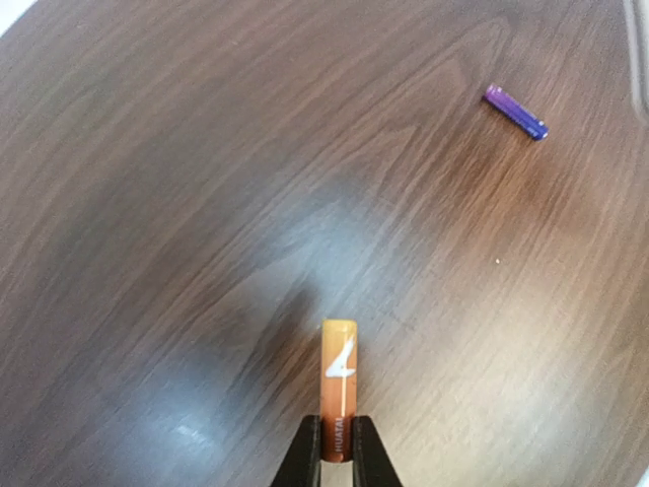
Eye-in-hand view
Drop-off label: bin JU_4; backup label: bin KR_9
Does the gap between the lens and pixel (166, 55) exceed 9 cm? Write 1 for yes and 0 for no.

1

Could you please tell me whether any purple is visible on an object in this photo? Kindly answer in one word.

Yes

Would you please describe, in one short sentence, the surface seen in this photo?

It is a brown surface with a wood-grain pattern.

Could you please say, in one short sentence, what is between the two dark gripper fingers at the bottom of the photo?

An orange battery is between the two gripper fingers.

Camera distance of the orange battery seen at (339, 370)?

Approx. 9.2 cm

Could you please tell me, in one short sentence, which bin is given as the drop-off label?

The drop-off label is bin JU_4.

Give the depth of pixel (132, 54) relative to the camera.

Approx. 18.1 cm

